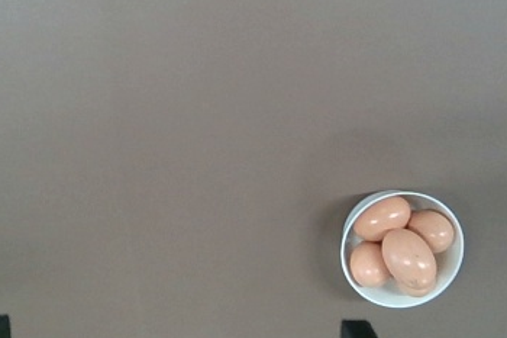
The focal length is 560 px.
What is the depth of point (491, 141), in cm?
55.9
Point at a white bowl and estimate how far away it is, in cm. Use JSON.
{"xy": [386, 295], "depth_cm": 54.7}
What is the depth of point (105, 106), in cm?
55.8
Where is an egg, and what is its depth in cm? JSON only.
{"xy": [390, 212], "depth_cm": 53.1}
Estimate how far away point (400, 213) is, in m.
0.531
